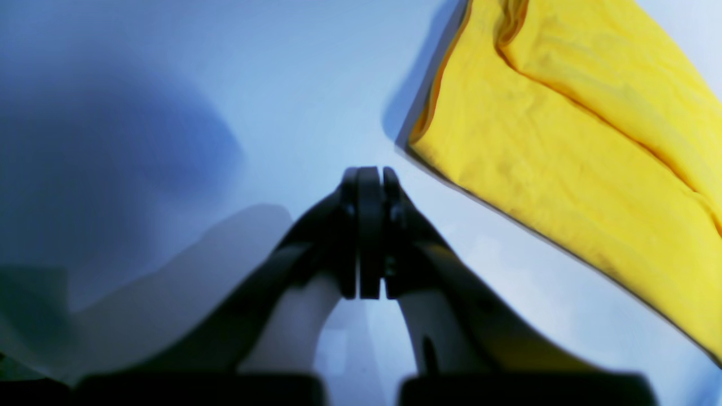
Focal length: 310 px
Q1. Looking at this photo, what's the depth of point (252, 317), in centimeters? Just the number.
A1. 5.9

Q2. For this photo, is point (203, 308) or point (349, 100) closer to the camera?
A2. point (203, 308)

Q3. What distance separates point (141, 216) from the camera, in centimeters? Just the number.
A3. 14.3

